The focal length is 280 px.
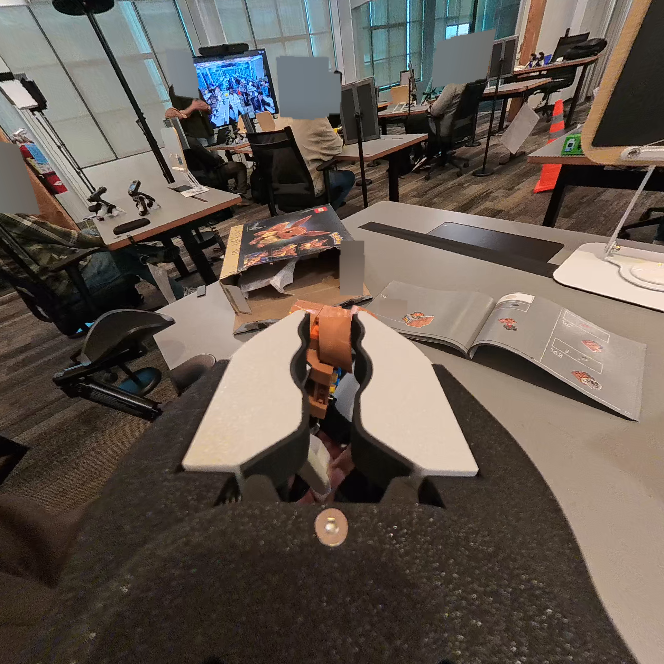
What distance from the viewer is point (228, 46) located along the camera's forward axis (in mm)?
4593

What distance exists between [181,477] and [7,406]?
103.22 inches

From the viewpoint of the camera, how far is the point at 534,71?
399.0 centimetres

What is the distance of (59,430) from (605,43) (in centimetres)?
715.4

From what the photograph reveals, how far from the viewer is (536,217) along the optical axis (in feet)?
7.828

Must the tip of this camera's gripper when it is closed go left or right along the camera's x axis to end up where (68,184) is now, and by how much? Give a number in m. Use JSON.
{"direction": "left", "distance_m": 4.517}

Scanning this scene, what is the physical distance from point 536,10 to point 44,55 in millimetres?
7428

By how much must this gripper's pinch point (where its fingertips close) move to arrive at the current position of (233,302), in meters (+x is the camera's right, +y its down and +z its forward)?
(-0.184, -0.046, 0.377)

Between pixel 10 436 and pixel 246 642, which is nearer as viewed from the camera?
pixel 246 642

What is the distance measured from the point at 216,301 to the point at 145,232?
1.191 m

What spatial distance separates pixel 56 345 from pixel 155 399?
1.335 meters

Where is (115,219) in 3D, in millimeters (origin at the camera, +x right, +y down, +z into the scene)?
(-1331, -692, 1711)

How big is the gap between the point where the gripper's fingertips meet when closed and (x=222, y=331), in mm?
415

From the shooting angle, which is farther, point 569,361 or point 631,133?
point 631,133

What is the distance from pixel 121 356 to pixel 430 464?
1.578 ft

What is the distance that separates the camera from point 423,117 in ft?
11.198

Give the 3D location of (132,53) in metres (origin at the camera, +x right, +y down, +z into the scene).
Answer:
(-3.370, -4.708, 4.708)

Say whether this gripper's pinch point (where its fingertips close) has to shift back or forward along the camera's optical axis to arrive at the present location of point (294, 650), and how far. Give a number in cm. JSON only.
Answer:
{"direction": "back", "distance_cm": 10.7}

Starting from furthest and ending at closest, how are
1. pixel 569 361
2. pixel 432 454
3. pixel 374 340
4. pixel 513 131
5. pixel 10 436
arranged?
pixel 513 131 > pixel 10 436 > pixel 569 361 > pixel 374 340 > pixel 432 454

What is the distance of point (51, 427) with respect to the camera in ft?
5.018

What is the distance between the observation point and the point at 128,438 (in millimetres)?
1391

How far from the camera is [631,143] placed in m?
0.396

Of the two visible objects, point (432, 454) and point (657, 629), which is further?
point (657, 629)

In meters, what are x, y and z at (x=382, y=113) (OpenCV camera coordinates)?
(0.786, -3.393, 4.322)

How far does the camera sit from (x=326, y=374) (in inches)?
5.31

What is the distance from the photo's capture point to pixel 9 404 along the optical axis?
1730 millimetres

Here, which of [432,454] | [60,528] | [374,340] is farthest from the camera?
[60,528]
